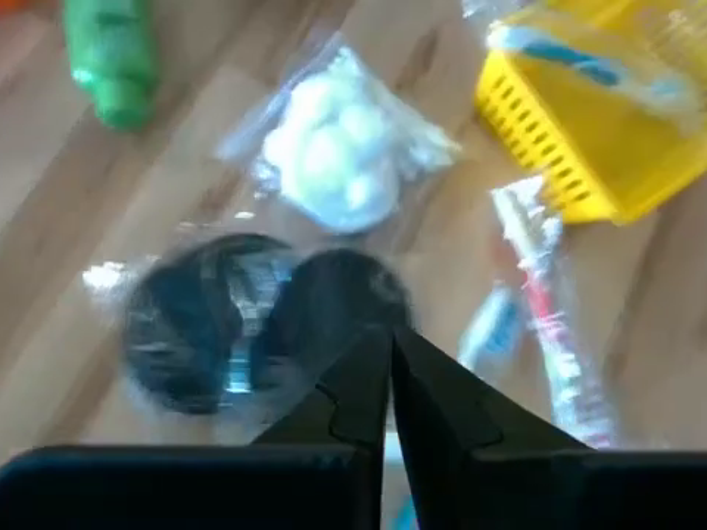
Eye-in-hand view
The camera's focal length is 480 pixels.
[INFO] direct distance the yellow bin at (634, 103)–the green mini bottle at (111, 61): 0.285 meters
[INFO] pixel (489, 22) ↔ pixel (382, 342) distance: 0.272 meters
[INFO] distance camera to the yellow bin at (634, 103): 0.279 meters
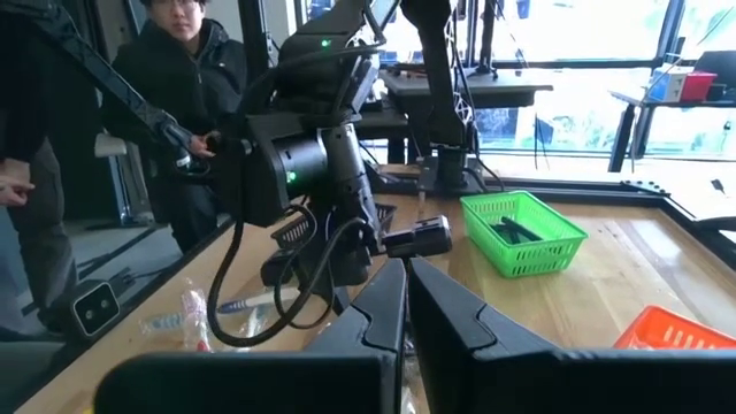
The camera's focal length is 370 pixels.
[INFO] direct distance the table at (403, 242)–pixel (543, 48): 3.342 meters
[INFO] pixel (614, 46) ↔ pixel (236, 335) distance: 3.571 meters
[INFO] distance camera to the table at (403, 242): 0.334 meters
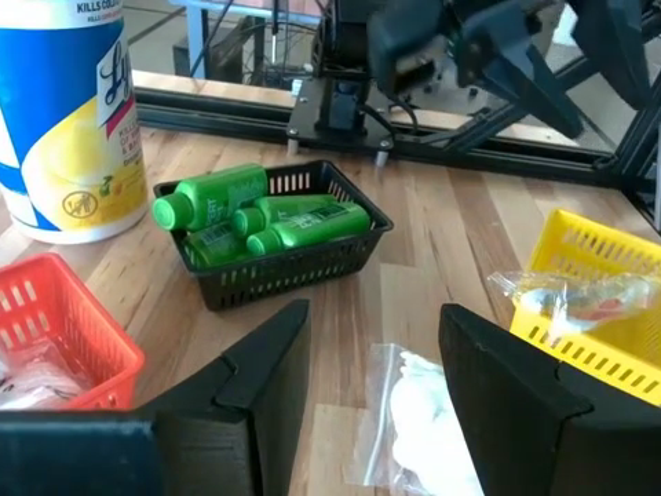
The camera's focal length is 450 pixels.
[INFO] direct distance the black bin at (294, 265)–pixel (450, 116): 0.448 meters
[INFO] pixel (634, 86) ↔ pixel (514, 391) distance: 0.229 meters
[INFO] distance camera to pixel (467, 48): 0.241 meters
